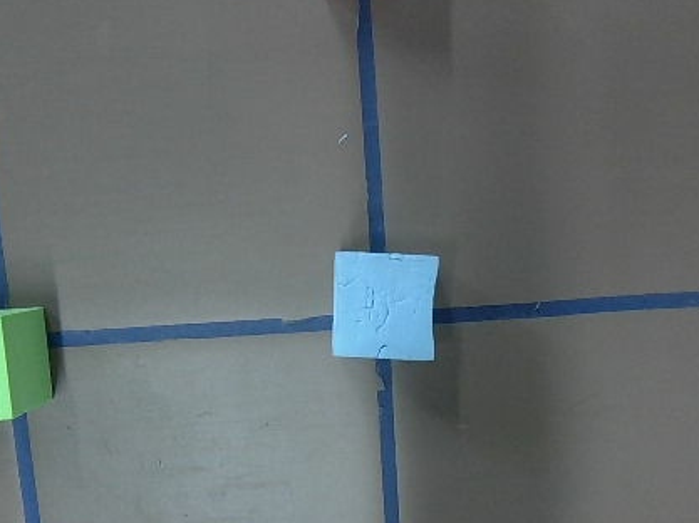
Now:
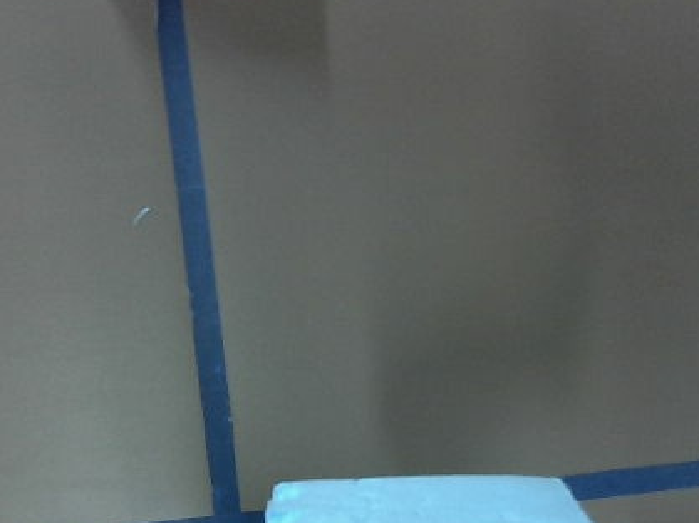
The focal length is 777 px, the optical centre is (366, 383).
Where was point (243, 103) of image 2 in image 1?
[403, 76]
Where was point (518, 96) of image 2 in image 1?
[557, 79]
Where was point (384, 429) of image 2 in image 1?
[471, 267]
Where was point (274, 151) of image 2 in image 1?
[418, 105]
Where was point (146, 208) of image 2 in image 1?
[346, 134]
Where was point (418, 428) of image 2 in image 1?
[490, 267]
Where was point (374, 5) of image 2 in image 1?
[480, 24]
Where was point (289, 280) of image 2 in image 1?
[422, 179]
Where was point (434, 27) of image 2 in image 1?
[513, 37]
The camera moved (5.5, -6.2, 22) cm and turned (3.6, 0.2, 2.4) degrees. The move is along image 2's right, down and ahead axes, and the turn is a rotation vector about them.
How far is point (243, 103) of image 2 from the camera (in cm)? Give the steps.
In image 1: (403, 76)
Lens distortion: small
With the camera's turn undone = (403, 76) rotated by (-3.6, -0.2, -2.4) degrees = (388, 130)
Disparity in x = 388 - 243 = 145 px
Pixels from centre = 388 - 366 = 22 px
Depth = (focal length × move right - pixels from centre × move ahead) / disparity = (777 × 5.5 - 22 × 22) / 145 = (4273.5 - 484) / 145 = 3789.5 / 145 = 26.1 cm
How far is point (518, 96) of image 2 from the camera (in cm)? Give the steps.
In image 1: (557, 79)
Lens distortion: small
With the camera's turn undone = (557, 79) rotated by (-3.6, -0.2, -2.4) degrees = (538, 127)
Disparity in y = 127 - 96 = 31 px
Pixels from centre = 127 - 383 = -256 px
Depth = (focal length × move down - pixels from centre × move ahead) / disparity = (777 × (-6.2) - (-256) × 22) / 31 = (-4817.4 - (-5632)) / 31 = 814.6 / 31 = 26.3 cm
